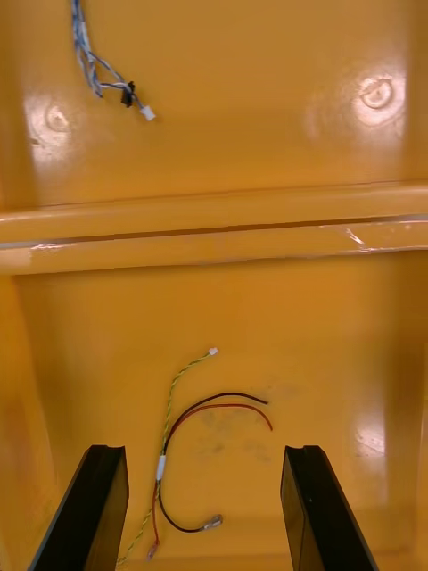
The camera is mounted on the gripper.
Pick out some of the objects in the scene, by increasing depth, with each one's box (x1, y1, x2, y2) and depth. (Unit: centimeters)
yellow plastic bin: [0, 0, 428, 571], 17.9 cm
blue and white cable: [71, 0, 155, 120], 21.8 cm

